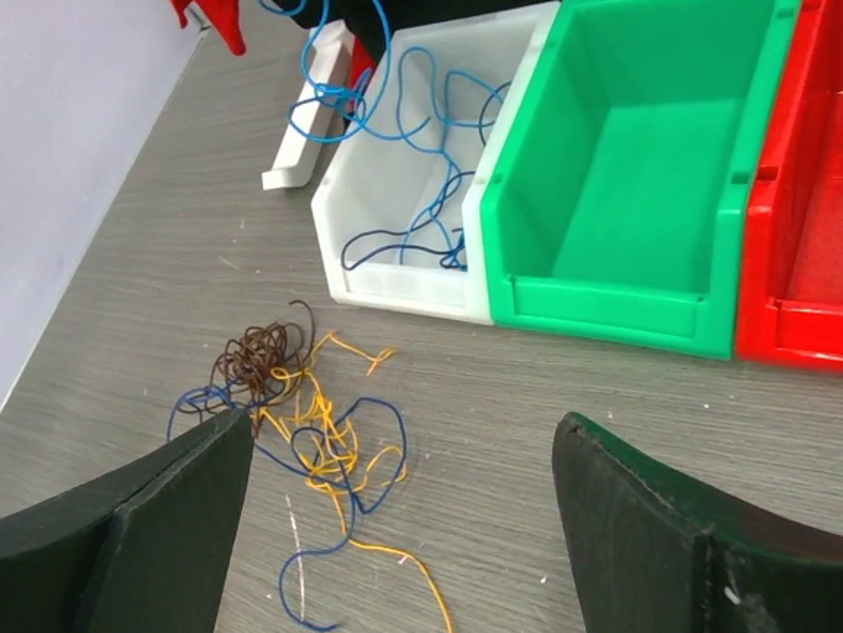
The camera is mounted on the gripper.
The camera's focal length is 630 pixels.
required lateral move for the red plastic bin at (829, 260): right
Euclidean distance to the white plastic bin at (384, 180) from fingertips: 30.2 cm
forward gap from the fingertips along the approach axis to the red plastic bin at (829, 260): 13.6 cm
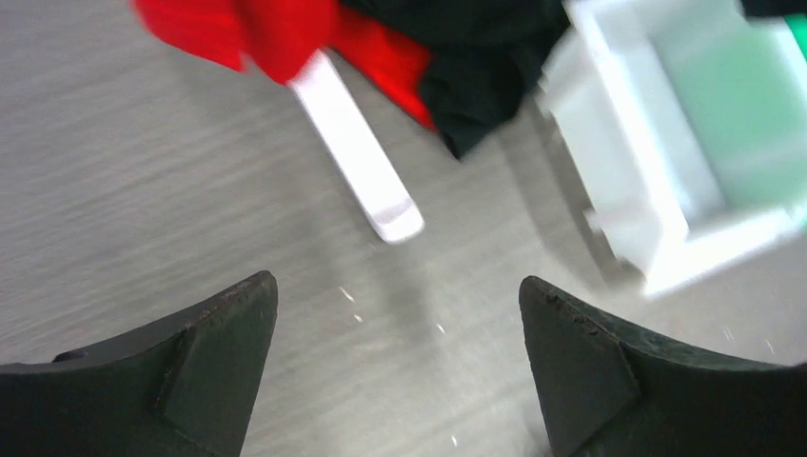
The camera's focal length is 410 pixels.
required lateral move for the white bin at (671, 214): right
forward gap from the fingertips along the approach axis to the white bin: 6.4 cm
